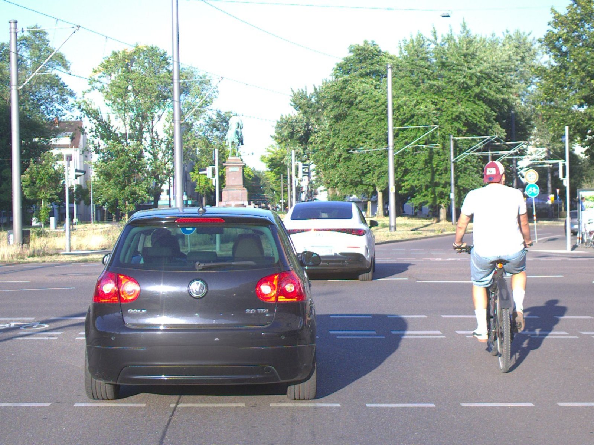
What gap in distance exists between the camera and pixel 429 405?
9556mm

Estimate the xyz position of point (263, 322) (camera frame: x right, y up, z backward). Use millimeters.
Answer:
(-228, -681, -8768)

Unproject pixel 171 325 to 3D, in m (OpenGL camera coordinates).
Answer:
(-0.86, -0.70, -8.70)

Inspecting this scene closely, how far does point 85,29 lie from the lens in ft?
127

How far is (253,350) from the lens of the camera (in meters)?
8.74

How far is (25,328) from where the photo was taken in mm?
14730

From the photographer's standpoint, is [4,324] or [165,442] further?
[4,324]

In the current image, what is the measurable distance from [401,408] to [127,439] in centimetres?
226

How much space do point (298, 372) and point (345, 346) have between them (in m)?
4.36

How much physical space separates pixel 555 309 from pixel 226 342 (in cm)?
963

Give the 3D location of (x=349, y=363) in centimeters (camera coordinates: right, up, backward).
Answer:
(48, -129, -1170)

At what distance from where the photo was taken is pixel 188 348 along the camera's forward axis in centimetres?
855

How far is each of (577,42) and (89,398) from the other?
56.3m

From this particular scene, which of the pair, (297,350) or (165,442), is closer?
(165,442)

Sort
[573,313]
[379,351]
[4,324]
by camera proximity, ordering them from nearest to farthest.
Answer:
[379,351], [4,324], [573,313]

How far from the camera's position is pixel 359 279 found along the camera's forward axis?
23406 mm

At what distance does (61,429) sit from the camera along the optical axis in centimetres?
838

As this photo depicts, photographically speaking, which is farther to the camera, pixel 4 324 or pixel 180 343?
pixel 4 324

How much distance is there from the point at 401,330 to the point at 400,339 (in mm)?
909

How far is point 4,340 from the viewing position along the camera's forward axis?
534 inches

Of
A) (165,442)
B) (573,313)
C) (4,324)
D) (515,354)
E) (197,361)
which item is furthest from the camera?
(573,313)

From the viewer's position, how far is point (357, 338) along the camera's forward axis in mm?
13803

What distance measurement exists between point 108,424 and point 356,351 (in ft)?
14.9
